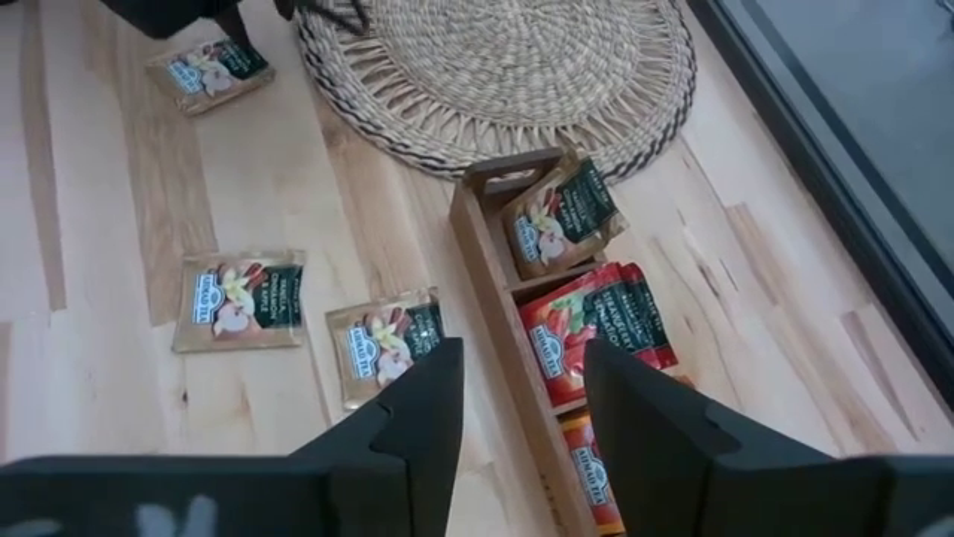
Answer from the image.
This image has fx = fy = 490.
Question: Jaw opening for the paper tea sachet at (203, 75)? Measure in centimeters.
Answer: 7.6

